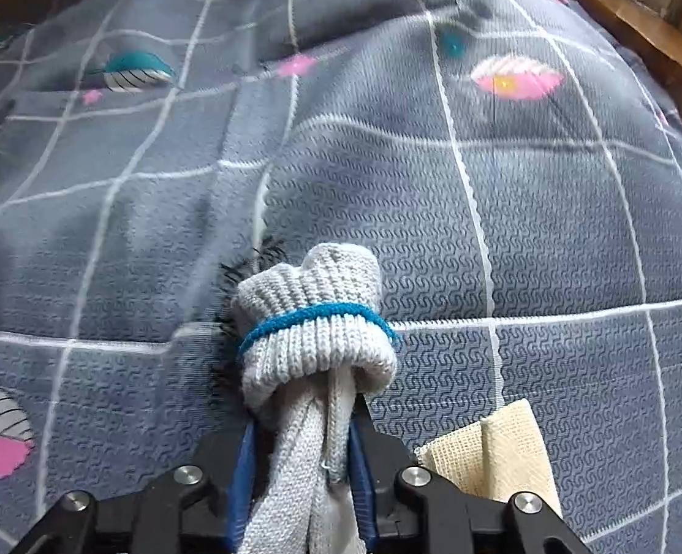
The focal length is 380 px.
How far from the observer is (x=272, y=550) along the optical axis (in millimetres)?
76

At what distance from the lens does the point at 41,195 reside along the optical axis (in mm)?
206

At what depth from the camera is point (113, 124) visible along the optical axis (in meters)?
0.253

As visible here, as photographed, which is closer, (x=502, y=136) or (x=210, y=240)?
(x=210, y=240)

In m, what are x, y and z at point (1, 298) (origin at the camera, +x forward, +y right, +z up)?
(0.159, -0.204, -0.008)

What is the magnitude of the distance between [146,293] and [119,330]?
22 millimetres

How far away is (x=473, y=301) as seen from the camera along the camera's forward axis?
0.164m

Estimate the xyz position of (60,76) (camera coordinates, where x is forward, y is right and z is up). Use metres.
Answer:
(0.257, -0.267, 0.209)

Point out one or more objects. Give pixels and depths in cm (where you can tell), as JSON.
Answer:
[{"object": "cream sock", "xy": [499, 453], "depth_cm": 11.3}, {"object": "wooden desk", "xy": [670, 42]}]

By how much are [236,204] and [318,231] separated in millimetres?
44

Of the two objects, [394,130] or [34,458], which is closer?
[34,458]

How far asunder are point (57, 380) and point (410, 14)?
0.325m

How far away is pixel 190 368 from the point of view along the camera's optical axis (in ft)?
0.450

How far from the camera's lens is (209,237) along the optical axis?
0.175 meters

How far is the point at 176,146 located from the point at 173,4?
10.35 inches

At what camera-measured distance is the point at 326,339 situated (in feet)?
0.317

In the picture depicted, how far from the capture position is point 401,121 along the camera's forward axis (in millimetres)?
202

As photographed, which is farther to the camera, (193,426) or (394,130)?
(394,130)
